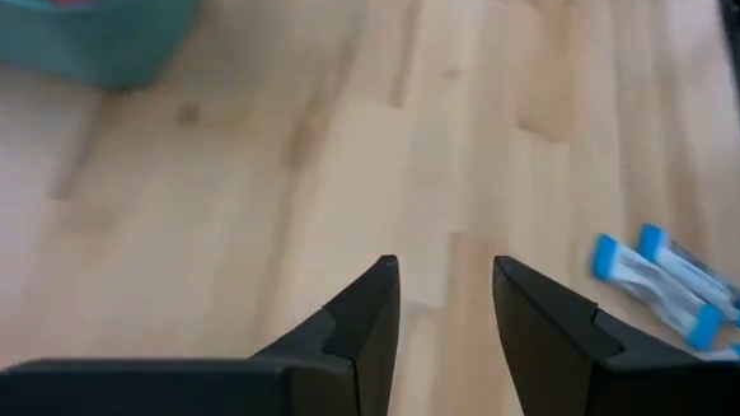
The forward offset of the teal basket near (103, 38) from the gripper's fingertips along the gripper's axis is 0.11 m.
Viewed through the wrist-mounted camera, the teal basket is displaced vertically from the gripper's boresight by 0.06 m up.
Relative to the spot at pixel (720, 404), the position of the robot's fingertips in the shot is higher.
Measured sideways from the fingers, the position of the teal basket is 0.15 m left.
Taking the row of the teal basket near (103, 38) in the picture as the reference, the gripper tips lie below it.
